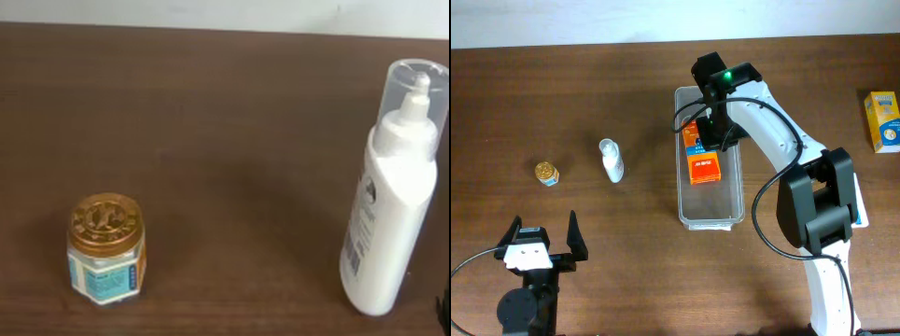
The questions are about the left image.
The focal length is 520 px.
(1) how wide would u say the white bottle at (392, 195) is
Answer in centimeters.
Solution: about 3 centimetres
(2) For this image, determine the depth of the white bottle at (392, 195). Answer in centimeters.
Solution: about 24 centimetres
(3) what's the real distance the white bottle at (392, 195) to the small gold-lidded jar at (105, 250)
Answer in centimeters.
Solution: about 14 centimetres
